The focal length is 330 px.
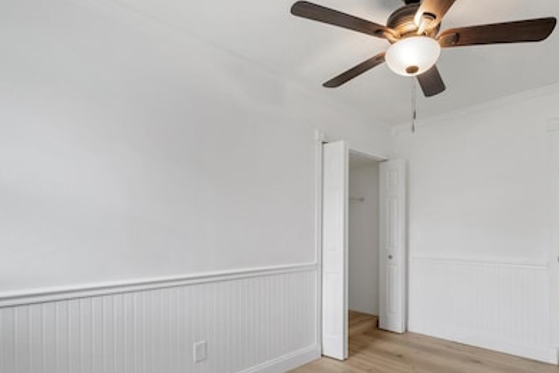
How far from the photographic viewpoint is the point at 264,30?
239 centimetres

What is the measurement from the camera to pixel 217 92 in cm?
262

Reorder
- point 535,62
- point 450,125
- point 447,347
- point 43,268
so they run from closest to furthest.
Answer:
point 43,268, point 535,62, point 447,347, point 450,125

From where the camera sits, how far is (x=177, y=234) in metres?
2.32

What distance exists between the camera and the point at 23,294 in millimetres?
1793

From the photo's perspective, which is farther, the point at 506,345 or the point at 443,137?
the point at 443,137

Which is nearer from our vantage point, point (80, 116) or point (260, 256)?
point (80, 116)

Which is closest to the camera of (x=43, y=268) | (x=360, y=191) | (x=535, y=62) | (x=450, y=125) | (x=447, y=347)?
(x=43, y=268)

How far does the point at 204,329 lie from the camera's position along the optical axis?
2.34 metres

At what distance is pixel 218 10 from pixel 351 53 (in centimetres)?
97

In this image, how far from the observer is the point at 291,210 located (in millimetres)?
2946

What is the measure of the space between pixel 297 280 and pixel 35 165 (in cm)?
198

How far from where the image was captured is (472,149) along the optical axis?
3349mm

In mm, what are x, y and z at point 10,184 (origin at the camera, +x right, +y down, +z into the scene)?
(-1293, 15, 1855)

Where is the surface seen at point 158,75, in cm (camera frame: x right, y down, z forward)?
(-74, -69, 237)

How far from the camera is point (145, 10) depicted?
2.32 metres

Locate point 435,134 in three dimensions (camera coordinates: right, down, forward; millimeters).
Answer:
(1876, -604, 3707)

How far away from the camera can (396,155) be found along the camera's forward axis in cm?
410

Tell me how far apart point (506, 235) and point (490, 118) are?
1242 millimetres

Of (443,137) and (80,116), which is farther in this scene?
(443,137)

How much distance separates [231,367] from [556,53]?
345 centimetres

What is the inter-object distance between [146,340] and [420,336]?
290 centimetres

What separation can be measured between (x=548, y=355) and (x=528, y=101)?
7.94 feet
